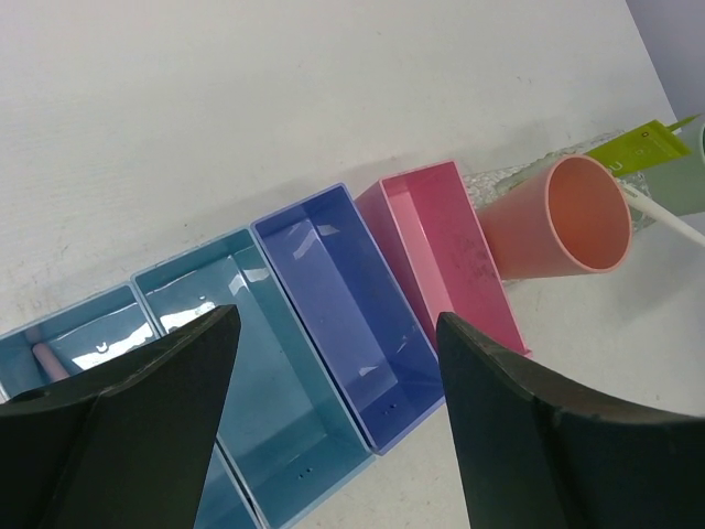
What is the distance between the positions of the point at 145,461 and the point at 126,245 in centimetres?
25.5

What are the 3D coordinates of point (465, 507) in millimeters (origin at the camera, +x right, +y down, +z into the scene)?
(100, 206, 371)

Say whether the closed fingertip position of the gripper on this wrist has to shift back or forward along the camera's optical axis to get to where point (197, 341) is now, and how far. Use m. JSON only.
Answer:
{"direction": "back", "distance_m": 0.038}

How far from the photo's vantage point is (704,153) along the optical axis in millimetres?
378

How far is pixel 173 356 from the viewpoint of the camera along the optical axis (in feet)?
0.32

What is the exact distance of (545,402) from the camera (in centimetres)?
7.2

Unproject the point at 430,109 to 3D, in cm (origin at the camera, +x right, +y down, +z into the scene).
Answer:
(8.1, -16.1, 43.5)

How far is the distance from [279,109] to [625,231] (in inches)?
11.48

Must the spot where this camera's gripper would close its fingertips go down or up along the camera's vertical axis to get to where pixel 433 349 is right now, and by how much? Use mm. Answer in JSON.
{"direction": "down", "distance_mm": 40}

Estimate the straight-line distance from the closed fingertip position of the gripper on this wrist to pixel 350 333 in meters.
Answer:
0.21

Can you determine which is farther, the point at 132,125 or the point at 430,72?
the point at 430,72

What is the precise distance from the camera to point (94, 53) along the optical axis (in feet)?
1.04

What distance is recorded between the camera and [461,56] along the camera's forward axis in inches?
18.33

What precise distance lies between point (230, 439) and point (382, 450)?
110 millimetres

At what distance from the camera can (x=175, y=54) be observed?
34.2cm

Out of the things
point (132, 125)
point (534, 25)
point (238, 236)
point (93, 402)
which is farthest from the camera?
point (534, 25)

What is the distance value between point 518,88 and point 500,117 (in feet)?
0.17

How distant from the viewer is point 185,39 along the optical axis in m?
0.35

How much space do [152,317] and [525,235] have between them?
0.25 meters

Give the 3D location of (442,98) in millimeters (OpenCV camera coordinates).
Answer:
(95, -176, 444)

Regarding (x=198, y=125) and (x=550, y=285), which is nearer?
(x=198, y=125)

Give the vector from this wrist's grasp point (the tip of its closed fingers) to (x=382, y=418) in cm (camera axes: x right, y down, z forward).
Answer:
(2.9, 9.0, 16.3)

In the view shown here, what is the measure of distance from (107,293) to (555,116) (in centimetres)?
50.4

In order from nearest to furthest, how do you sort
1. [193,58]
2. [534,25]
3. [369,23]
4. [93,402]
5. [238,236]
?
[93,402] → [238,236] → [193,58] → [369,23] → [534,25]

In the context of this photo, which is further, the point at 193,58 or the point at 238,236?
the point at 193,58

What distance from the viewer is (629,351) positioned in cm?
48.7

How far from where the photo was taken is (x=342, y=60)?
404 millimetres
